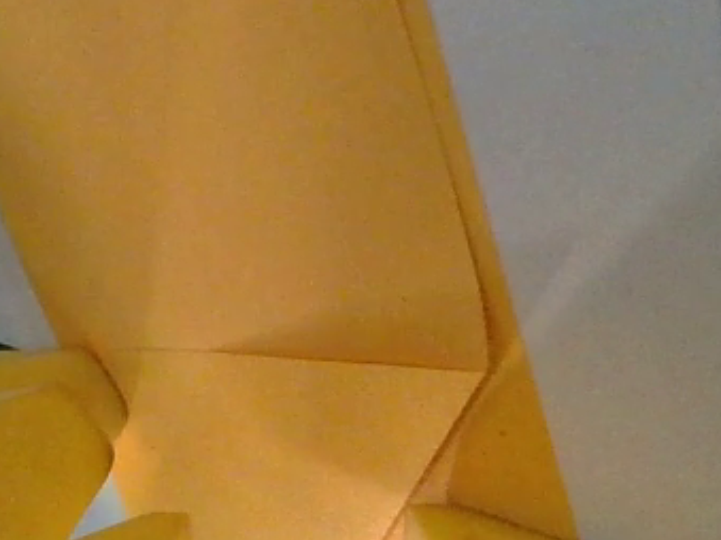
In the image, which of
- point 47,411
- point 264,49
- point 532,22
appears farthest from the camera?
point 47,411

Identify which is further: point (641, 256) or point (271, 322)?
point (271, 322)

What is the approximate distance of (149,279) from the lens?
11.7 cm

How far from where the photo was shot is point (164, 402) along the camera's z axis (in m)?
0.128

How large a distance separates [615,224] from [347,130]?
0.027 meters

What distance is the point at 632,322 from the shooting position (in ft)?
0.221

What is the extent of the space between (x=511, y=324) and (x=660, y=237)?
17 millimetres

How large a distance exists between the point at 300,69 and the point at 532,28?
26 mm

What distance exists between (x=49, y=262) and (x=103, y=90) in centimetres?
4.2

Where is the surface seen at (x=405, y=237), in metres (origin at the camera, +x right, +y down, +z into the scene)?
(0.004, -0.003, 0.080)

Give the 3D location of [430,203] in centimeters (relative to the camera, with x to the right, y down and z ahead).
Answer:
(0.6, -0.6, 7.6)

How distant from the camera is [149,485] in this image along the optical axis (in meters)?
0.144

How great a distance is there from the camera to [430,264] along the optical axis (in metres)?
0.079

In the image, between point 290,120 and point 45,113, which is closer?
point 290,120

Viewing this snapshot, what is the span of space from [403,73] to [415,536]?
0.047 m

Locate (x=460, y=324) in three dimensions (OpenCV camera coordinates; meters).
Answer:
(0.009, 0.005, 0.080)

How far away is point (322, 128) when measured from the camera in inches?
3.23

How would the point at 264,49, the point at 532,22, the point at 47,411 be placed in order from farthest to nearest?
the point at 47,411
the point at 264,49
the point at 532,22

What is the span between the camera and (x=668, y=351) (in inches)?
2.61

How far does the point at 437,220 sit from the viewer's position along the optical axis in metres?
0.077

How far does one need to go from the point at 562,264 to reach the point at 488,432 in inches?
0.84

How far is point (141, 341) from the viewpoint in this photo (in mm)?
126

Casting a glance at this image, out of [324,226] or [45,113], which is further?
[45,113]
